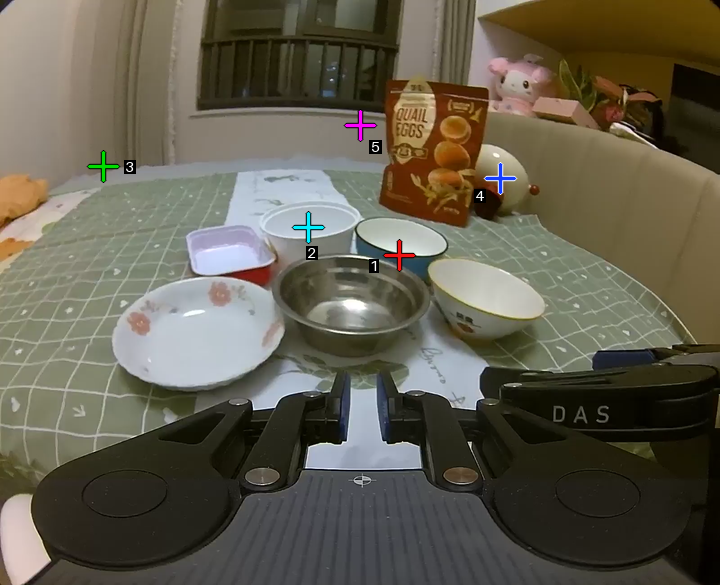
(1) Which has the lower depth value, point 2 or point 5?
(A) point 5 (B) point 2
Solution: B
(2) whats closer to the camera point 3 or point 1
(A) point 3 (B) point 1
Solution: B
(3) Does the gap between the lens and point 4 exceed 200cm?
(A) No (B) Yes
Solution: A
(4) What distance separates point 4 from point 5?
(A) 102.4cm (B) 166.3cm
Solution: B
